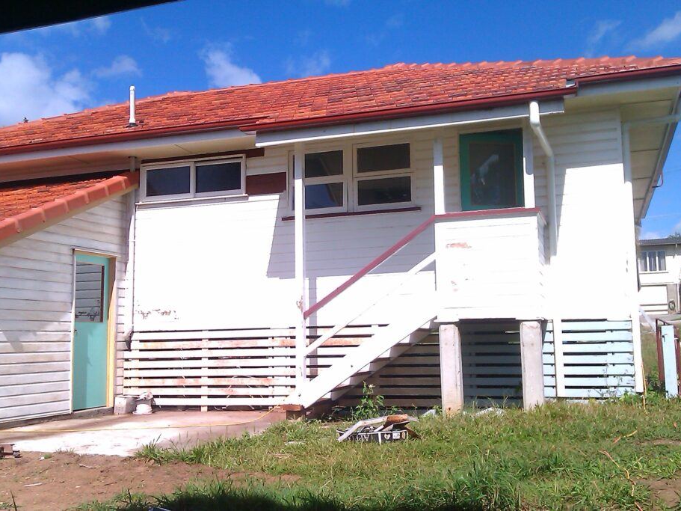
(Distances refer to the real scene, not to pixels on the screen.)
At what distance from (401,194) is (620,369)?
12.0 ft

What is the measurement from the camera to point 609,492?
4712 millimetres

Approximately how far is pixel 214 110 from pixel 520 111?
5.16m

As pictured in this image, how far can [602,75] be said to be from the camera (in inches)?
323

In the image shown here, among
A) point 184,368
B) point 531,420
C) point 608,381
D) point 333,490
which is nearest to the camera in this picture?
point 333,490

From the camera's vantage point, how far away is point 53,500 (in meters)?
5.35

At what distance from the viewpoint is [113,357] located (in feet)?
34.4

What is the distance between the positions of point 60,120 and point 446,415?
29.6ft

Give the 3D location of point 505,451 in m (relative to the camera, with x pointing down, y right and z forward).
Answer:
(1.64, 1.38, 5.83)

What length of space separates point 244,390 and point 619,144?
6.07 metres

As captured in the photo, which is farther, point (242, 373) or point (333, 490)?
point (242, 373)

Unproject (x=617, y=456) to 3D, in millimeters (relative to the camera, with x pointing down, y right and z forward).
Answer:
(1616, 2222, 5593)

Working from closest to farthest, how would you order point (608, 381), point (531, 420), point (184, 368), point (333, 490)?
point (333, 490) < point (531, 420) < point (608, 381) < point (184, 368)

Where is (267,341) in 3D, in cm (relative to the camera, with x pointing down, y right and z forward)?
(123, -104, 1001)

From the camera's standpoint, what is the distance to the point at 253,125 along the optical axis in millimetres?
9335

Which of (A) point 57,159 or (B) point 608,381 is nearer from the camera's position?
(B) point 608,381

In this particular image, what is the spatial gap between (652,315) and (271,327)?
2486 cm

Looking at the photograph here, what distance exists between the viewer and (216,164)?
10.7 m

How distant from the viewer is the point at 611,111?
8933 millimetres

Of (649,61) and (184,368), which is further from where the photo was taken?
(184,368)

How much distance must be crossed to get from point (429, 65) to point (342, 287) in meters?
5.16

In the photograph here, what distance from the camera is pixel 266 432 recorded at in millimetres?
7556

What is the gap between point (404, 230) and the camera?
378 inches
